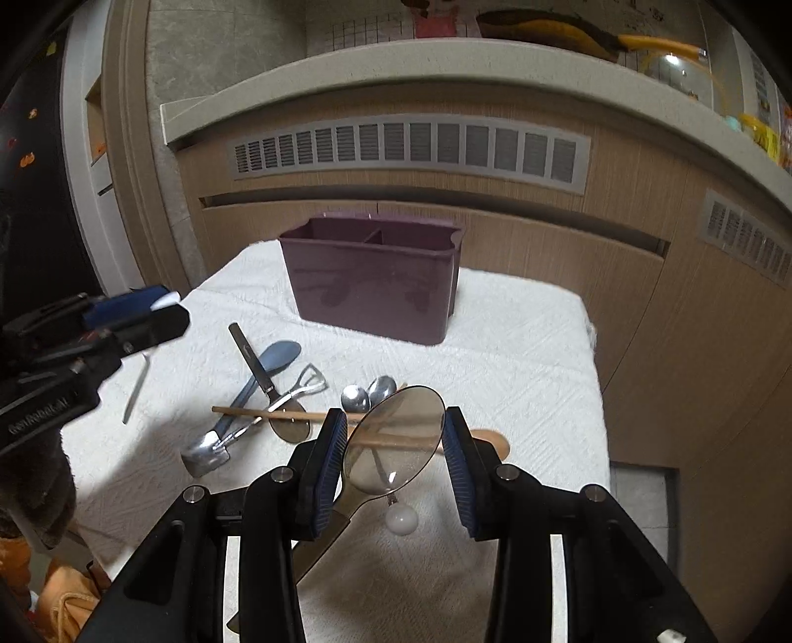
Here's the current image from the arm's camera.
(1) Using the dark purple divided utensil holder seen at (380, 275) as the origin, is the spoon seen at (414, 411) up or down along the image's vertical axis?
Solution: down
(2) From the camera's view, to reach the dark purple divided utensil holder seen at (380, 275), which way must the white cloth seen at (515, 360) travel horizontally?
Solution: left
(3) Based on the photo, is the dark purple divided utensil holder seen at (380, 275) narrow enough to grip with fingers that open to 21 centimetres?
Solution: Yep
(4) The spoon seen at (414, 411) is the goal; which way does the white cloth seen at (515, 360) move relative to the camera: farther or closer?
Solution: closer
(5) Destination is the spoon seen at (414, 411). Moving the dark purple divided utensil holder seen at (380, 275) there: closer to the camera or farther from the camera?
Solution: closer
